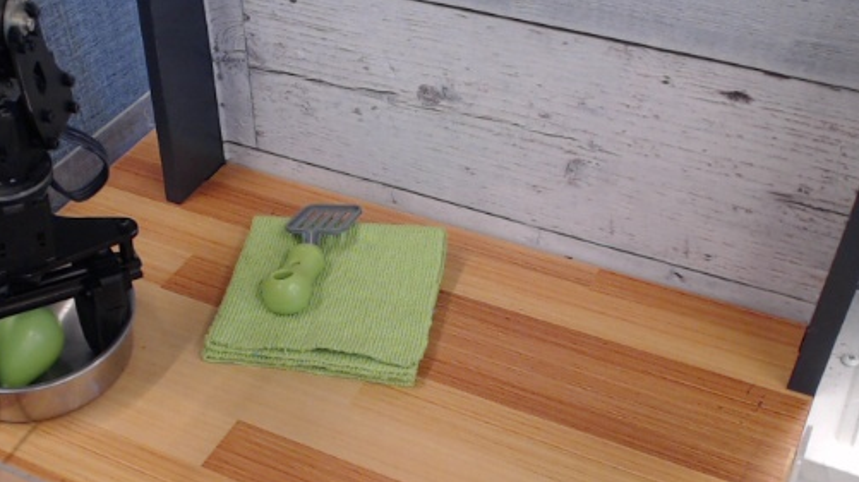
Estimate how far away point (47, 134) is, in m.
0.393
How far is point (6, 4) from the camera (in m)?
0.347
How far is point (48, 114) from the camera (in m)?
0.392
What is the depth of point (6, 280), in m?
0.433
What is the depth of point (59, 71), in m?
0.397
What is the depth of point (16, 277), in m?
0.432
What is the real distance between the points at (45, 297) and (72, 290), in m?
0.012
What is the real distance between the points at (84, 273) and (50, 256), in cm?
2.7
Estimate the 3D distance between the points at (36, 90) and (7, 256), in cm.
7.8
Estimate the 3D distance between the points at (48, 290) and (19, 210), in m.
0.052
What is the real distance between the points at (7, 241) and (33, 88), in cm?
7.2
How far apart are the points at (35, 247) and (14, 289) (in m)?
0.032
